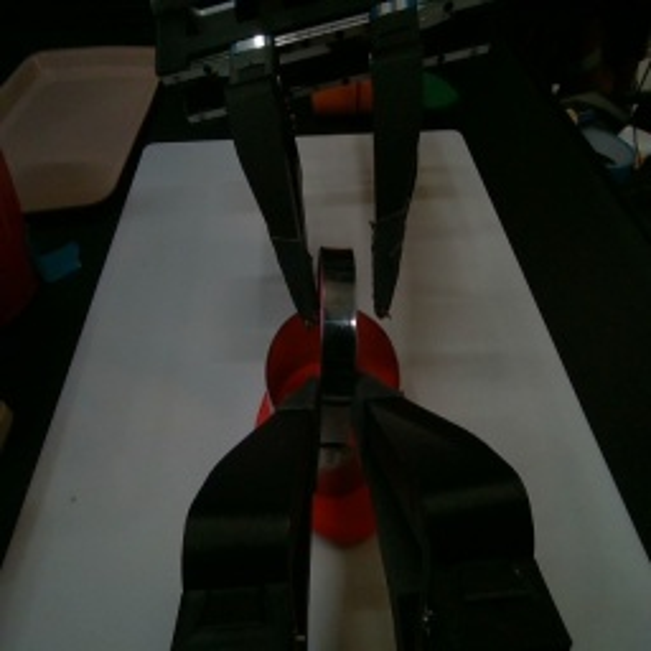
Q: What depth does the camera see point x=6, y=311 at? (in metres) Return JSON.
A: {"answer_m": 0.231}
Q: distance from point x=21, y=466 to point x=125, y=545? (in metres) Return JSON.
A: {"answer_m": 0.067}
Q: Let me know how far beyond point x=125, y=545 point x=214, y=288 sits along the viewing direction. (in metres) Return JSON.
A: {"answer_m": 0.078}
